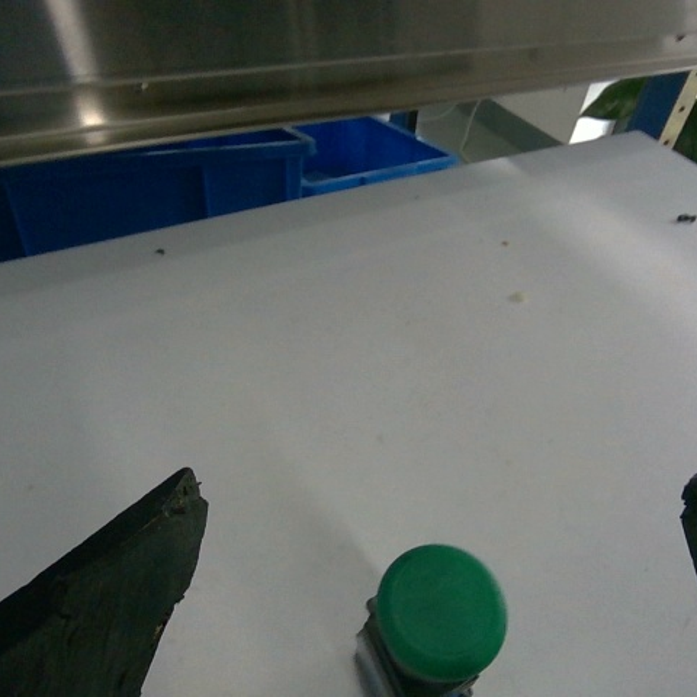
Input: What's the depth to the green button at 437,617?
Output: 15.9 cm
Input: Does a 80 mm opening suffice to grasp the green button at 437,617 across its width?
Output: yes
